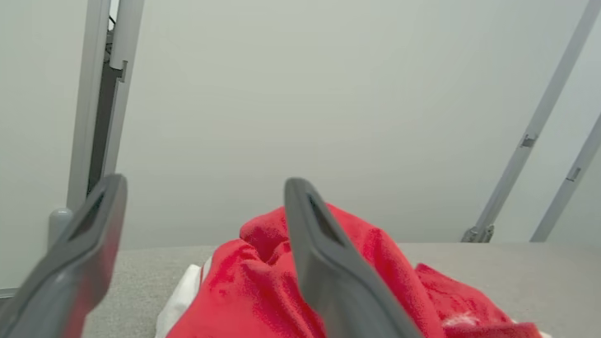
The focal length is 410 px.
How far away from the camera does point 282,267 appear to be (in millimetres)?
239

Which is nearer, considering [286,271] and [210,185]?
[286,271]

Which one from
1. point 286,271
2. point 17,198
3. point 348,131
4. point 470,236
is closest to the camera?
point 286,271

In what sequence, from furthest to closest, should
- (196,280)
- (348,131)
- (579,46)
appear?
(579,46) > (348,131) > (196,280)

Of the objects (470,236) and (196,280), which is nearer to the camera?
(196,280)

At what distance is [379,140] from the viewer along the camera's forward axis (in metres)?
0.954

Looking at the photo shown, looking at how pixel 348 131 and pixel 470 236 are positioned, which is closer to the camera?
pixel 348 131

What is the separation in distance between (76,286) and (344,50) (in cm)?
77.0

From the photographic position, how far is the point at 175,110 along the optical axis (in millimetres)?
654

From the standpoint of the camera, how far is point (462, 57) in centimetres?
97.0

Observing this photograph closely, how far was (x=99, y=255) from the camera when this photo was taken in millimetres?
75

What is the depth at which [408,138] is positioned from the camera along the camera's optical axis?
1.004 meters

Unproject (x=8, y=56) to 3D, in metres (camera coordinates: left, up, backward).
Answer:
(0.396, 0.156, -0.477)

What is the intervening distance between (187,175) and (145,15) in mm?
291

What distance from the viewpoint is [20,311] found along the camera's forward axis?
0.193 feet

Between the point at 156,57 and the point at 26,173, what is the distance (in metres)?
0.276

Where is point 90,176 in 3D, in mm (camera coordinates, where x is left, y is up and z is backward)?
(351, -12, -622)

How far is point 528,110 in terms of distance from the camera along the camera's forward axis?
1.211 meters

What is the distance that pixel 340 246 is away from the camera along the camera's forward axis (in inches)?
3.54

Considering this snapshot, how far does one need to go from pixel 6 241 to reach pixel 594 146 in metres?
1.348

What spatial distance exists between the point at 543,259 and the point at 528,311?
0.228 metres

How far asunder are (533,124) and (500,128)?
10.9cm

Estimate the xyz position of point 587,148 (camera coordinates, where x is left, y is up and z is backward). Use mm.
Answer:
(-710, 51, -1163)
